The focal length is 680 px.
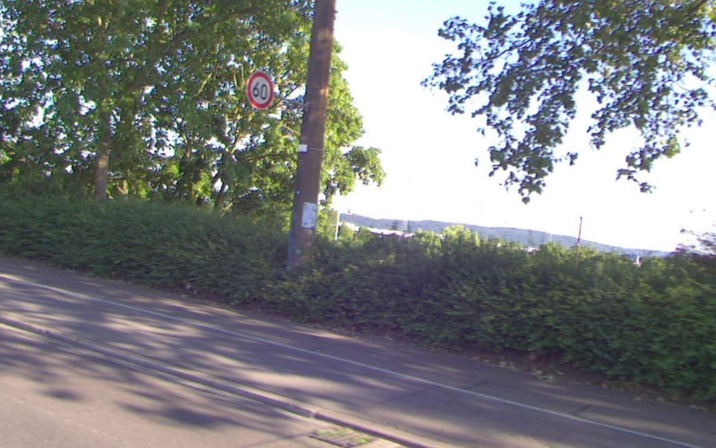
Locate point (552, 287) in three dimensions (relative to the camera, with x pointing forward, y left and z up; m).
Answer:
(9.43, -2.74, -0.86)

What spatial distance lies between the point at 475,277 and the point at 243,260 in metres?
4.55

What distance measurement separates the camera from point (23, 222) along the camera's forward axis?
626 inches

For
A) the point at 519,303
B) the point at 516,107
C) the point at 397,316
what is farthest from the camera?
the point at 516,107

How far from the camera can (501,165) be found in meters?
11.0

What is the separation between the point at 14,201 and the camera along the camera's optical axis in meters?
17.4

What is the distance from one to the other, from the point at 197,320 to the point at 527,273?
501 cm

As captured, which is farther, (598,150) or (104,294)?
(598,150)

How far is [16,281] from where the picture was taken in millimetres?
12379

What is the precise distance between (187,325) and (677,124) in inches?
390

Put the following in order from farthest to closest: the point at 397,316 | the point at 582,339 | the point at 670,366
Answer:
the point at 397,316
the point at 582,339
the point at 670,366

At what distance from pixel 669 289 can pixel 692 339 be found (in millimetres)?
674

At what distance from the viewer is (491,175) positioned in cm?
1124

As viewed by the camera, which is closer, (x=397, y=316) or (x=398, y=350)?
(x=398, y=350)

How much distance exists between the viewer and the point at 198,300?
12.9 meters

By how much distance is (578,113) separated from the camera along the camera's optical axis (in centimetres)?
1104

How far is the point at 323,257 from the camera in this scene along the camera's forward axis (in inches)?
486

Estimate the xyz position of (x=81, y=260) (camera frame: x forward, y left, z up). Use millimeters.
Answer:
(14348, 5676, -752)

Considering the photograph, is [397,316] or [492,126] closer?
[397,316]

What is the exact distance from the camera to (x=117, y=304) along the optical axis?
1105 cm

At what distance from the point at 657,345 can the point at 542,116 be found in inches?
165

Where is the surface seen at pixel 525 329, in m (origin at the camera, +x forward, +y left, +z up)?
(9.44, -2.36, -1.43)

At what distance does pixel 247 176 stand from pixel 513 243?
453 inches
